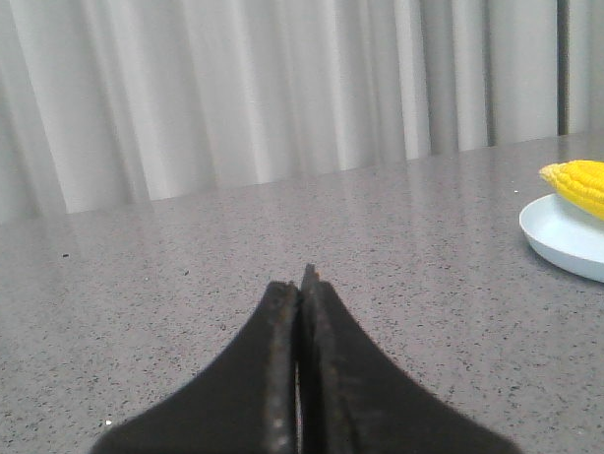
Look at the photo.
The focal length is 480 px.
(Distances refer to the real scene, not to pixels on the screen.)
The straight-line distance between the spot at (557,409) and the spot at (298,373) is 7.0 inches.
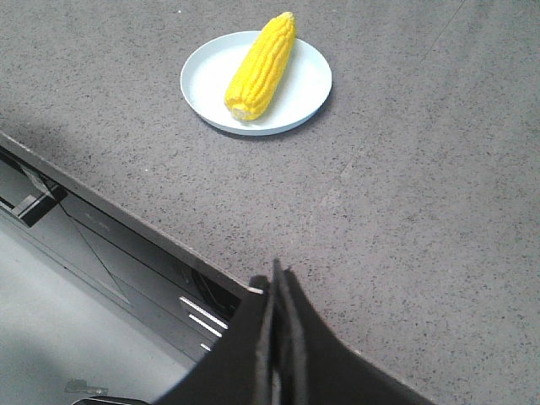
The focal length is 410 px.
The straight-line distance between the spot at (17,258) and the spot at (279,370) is 58.7 inches.
